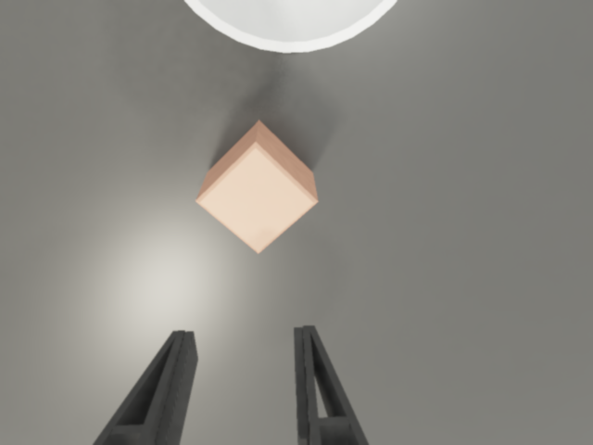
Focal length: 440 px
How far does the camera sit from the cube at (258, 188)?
Depth: 16.0 cm.

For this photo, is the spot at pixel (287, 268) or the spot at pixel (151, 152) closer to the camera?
The closer one is the spot at pixel (151, 152).

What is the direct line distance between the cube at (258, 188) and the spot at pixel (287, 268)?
6.6 cm

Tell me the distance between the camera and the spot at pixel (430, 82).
Approximately 17.6 cm.

